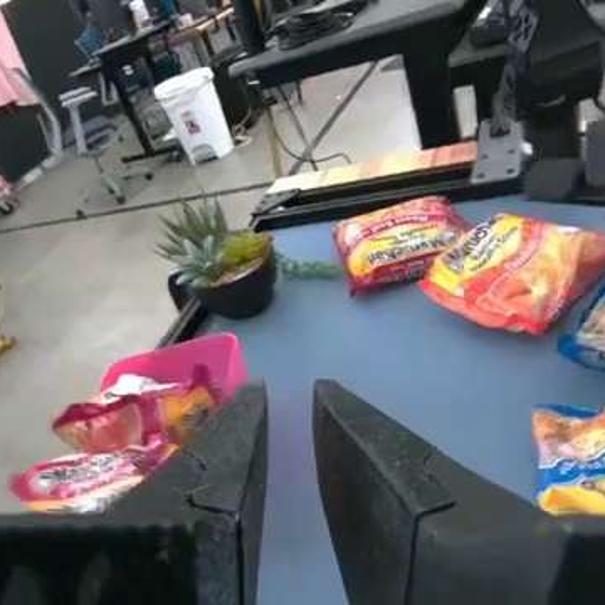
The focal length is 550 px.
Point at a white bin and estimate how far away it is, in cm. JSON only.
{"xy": [189, 99], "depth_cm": 397.8}
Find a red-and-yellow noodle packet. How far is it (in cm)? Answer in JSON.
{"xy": [525, 263], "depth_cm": 45.2}
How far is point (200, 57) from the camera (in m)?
4.660
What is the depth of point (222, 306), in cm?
58.5
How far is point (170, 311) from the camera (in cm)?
256.6
